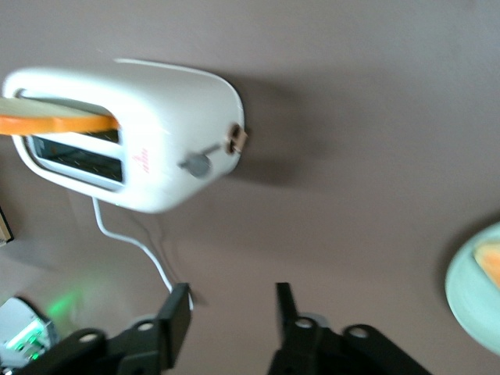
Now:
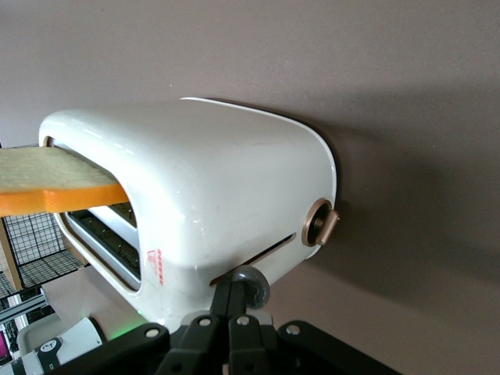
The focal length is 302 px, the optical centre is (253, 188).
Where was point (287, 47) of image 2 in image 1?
[201, 21]
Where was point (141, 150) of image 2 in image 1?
[122, 89]
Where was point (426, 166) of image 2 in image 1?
[294, 98]
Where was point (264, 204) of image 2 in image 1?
[203, 121]
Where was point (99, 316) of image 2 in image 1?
[29, 292]
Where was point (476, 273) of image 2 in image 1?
[324, 157]
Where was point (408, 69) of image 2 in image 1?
[278, 39]
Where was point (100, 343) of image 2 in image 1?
[33, 317]
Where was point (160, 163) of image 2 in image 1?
[139, 95]
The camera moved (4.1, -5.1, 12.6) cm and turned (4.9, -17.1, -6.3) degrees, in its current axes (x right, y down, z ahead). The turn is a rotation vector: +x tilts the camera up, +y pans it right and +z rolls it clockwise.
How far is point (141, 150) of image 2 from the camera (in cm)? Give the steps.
Match in image 1: (122, 89)
Lens distortion: small
Without the rotation = (122, 89) rotated by (-4.9, 17.1, 6.3) degrees = (230, 115)
Shift in x = 230 − 141 = 89 px
Pixels from centre = 230 − 253 = -23 px
Depth = (focal length × move right − pixels from centre × move ahead) / shift = (302 × 4.1 − (-23) × 12.6) / 89 = (1238.2 − (-289.8)) / 89 = 1528 / 89 = 17.2 cm
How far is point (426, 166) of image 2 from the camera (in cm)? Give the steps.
Match in image 1: (294, 98)
Lens distortion: small
Without the rotation = (294, 98) rotated by (-4.9, 17.1, 6.3) degrees = (400, 129)
Shift in y = 129 − 166 = -37 px
Pixels from centre = 129 − 188 = -59 px
Depth = (focal length × move down − pixels from centre × move ahead) / shift = (302 × (-5.1) − (-59) × 12.6) / (-37) = (-1540.2 − (-743.4)) / (-37) = -796.8 / (-37) = 21.5 cm
